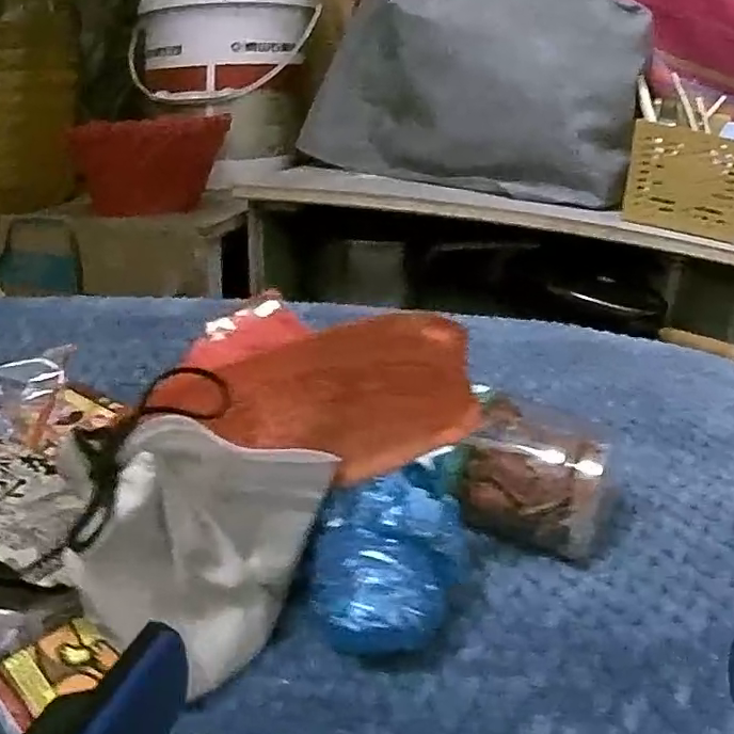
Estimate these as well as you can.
Prompt: open gripper how much for the blue plastic bag?
A. 2.9 cm B. 5.3 cm C. 9.8 cm
Response: B.

